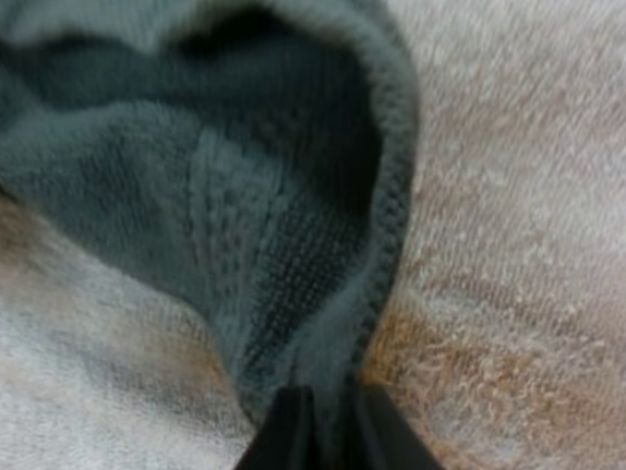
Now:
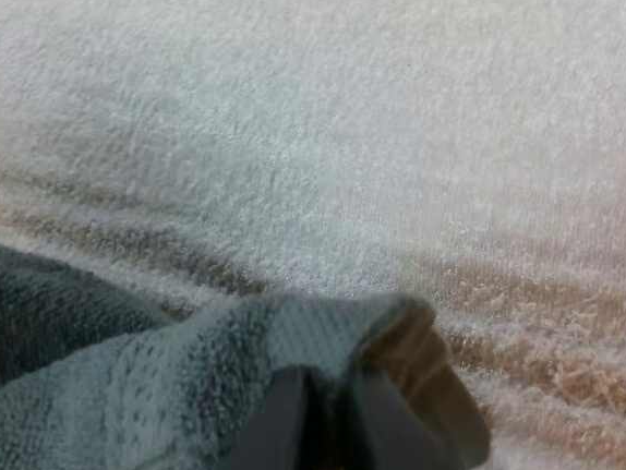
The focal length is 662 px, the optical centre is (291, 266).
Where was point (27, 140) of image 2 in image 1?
out of view
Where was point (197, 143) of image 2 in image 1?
out of view
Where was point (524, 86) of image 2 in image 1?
out of view
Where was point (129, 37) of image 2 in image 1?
out of view
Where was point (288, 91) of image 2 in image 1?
out of view
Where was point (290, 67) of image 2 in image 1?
out of view
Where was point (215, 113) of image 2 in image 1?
out of view
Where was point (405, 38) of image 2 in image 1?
out of view
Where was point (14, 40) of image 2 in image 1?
out of view
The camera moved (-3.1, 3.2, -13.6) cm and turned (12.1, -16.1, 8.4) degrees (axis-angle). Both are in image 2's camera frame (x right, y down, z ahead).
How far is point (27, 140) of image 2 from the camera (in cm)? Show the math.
Same point in image 1: out of view, so can't triangulate
Estimated depth ~ 45.6 cm
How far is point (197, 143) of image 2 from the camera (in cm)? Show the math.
Same point in image 1: out of view, so can't triangulate
Estimated depth ~ 41.6 cm
